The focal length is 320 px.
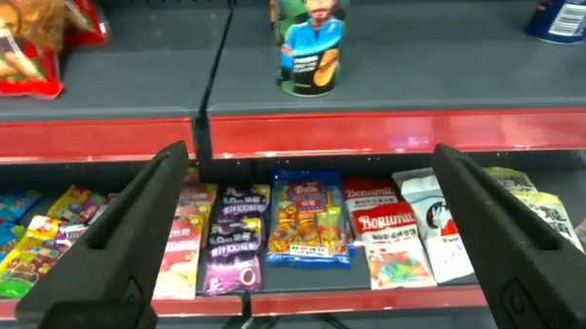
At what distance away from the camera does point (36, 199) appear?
734 millimetres

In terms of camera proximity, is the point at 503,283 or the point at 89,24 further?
the point at 89,24

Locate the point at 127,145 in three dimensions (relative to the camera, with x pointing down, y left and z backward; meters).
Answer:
(-0.018, 0.156, -0.298)

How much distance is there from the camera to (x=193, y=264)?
60.0cm

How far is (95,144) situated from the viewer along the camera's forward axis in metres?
0.30

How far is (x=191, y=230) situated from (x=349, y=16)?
480 mm

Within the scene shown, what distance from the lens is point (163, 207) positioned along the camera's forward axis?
10.0cm

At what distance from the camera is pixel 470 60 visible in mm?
364

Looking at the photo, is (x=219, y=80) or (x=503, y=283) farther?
(x=219, y=80)

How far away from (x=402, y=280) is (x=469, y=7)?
0.48 meters

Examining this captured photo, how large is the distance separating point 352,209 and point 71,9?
1.886ft

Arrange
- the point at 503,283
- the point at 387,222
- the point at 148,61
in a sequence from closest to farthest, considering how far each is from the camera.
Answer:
the point at 503,283 → the point at 148,61 → the point at 387,222

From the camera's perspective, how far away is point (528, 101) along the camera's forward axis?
11.60 inches

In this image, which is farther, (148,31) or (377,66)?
(148,31)

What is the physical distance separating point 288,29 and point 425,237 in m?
0.53

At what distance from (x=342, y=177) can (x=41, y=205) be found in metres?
0.71

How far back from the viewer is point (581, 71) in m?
0.34

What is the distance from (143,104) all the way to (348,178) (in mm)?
552

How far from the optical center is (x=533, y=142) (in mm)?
299

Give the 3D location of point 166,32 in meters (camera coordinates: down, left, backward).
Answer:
(-0.183, 0.175, -0.436)

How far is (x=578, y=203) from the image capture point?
73.9 cm

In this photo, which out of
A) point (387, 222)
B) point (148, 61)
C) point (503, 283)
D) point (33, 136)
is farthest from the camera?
point (387, 222)

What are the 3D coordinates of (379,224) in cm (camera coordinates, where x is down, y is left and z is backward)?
(12.1, -17.5, -64.1)
